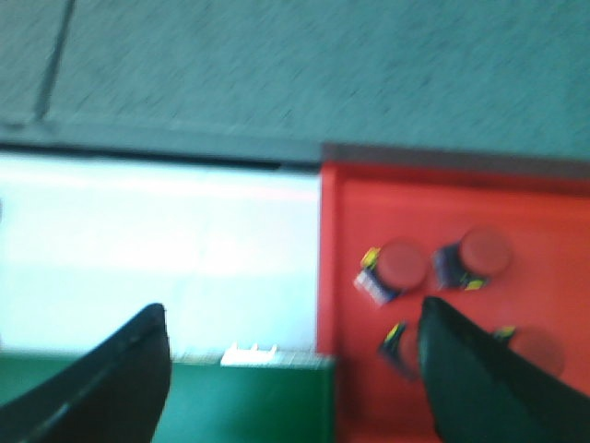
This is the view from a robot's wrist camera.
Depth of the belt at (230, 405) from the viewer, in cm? approximately 30.2 cm
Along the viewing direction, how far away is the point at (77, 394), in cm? approximately 7.3 cm
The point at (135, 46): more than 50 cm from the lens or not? no
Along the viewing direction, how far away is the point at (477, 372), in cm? approximately 8.3 cm
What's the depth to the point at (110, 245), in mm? approximately 402 mm
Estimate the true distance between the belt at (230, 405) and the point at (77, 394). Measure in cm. approximately 25.0 cm
